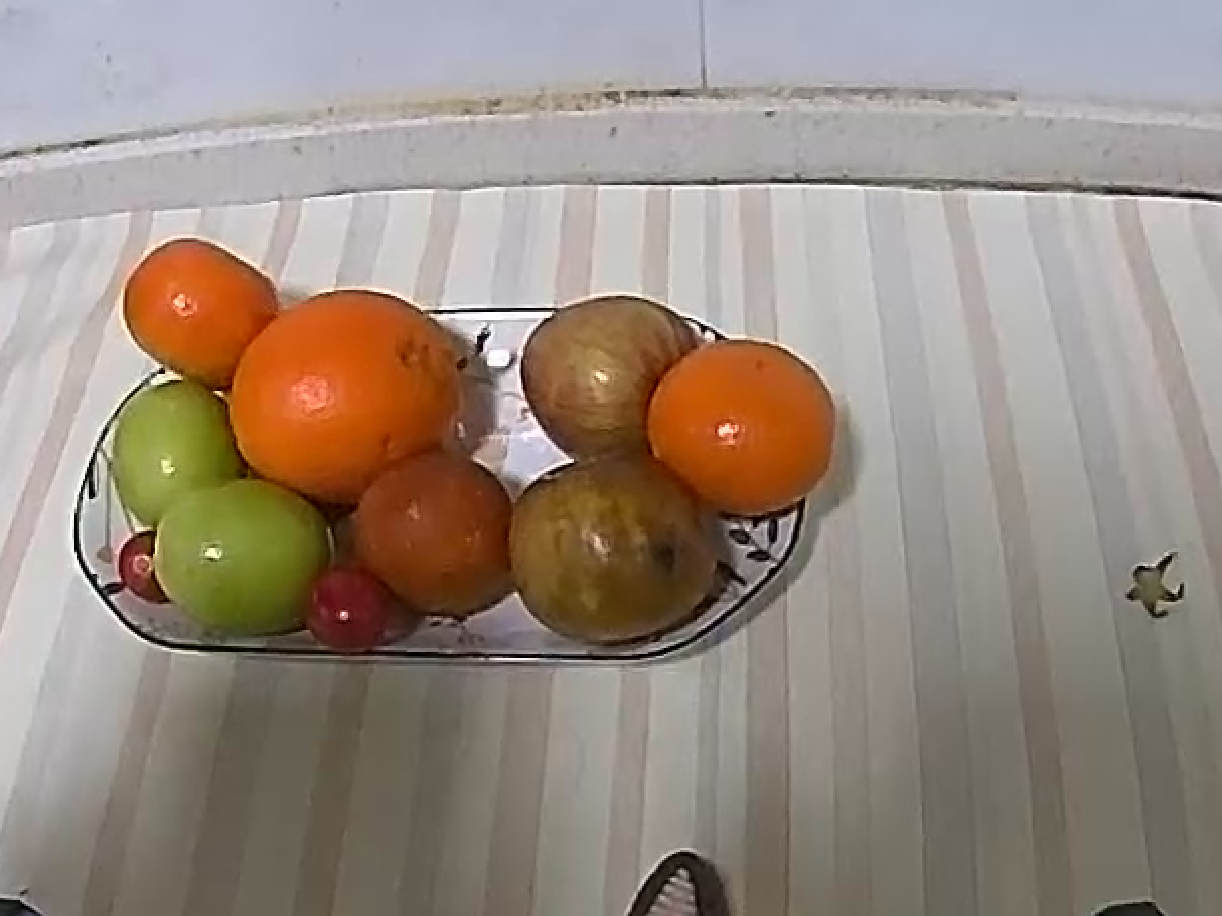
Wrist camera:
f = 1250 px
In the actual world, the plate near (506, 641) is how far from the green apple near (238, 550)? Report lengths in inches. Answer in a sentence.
I'd say 3.8 inches.
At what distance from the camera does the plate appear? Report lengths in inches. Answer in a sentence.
I'd say 16.9 inches.
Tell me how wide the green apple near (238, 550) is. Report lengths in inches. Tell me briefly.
Approximately 2.3 inches.
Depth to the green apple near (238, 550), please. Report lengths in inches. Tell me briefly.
About 16.0 inches from the camera.
